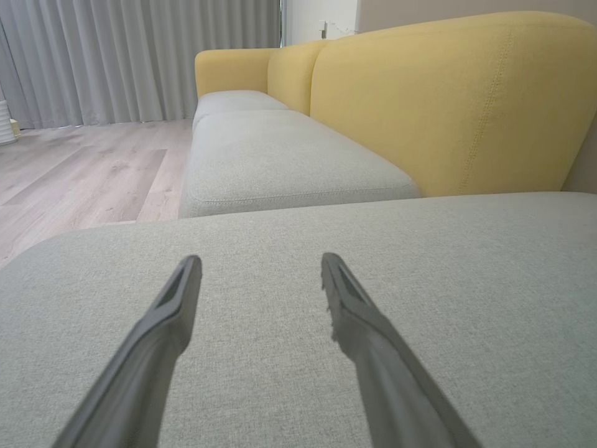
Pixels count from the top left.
Operator: If I'm looking through this camera, how far away is the spot at pixel x=227, y=50?
Robot: ~263 centimetres
Operator: The spot at pixel x=487, y=326 closer than the spot at pixel x=107, y=90?
Robot: yep
Operator: how far between the spot at pixel x=227, y=50 and the spot at pixel x=66, y=105
Robot: ~202 centimetres
Operator: Give the depth of the spot at pixel x=259, y=77 relative to the camera.
Robot: ~268 centimetres
Operator: The spot at pixel x=410, y=127 and the spot at pixel x=0, y=307: distance?
Robot: ~89 centimetres
Operator: Not the pixel distance, the real one: how far is the spot at pixel x=107, y=90 from the spot at pixel x=259, y=77?
Robot: ~184 centimetres
Operator: what depth is the spot at pixel x=0, y=307 at
Robot: ~28 centimetres
